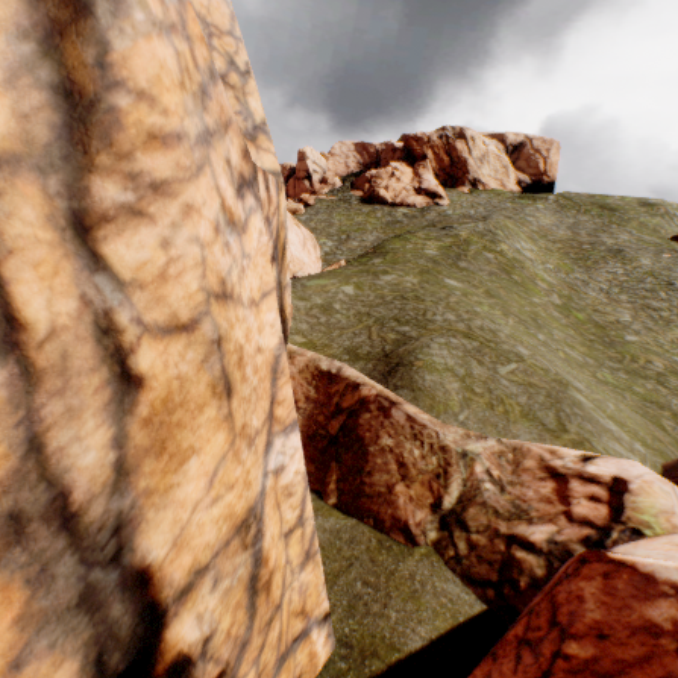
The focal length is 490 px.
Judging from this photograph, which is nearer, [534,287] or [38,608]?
[38,608]

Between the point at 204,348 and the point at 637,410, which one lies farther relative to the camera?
the point at 637,410

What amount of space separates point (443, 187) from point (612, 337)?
52.1m

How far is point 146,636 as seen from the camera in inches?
182

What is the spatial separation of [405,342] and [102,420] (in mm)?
17527

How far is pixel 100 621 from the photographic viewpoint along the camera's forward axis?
13.2ft

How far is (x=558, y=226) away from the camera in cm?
6278

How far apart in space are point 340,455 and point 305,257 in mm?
22034

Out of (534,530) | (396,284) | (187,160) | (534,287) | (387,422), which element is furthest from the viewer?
(534,287)

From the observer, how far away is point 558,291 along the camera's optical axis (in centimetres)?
3622

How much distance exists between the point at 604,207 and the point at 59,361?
84142 mm

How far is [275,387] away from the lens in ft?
23.2

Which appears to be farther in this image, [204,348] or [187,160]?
[204,348]

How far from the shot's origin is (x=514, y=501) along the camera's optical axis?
12.0 m

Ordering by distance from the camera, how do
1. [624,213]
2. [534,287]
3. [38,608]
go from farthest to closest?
[624,213] > [534,287] > [38,608]

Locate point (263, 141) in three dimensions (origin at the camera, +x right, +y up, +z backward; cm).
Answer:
(-135, 348, -826)

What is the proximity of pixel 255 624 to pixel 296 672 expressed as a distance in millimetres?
2485

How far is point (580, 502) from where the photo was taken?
1140 centimetres

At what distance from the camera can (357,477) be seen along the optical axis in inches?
517

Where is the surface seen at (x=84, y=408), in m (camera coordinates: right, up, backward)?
(-1.92, -0.52, -3.50)

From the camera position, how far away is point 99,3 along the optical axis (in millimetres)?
3316

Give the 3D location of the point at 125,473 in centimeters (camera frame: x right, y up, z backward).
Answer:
(-182, -113, -401)

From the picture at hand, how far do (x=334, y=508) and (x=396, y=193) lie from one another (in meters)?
65.8
